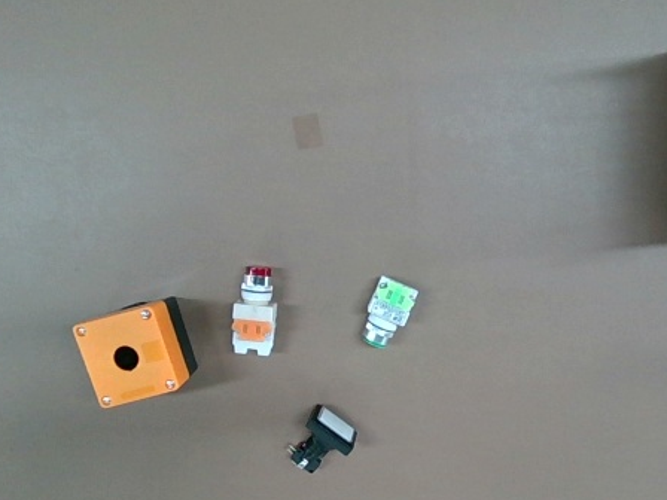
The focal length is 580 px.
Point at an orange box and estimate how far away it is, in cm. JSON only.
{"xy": [137, 354], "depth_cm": 50.5}
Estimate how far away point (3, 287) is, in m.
0.540
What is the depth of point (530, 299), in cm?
56.6
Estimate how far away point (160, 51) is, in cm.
51.0
